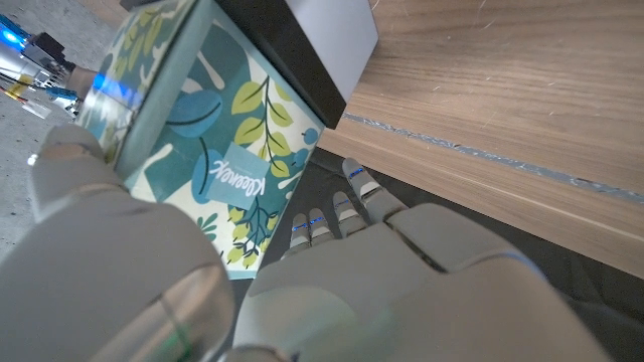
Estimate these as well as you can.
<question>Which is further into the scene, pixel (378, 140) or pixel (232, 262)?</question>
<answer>pixel (378, 140)</answer>
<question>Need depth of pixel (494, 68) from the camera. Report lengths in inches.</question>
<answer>about 6.4 in</answer>
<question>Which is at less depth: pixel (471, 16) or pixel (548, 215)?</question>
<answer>pixel (471, 16)</answer>
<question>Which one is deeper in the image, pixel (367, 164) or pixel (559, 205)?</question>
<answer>pixel (367, 164)</answer>
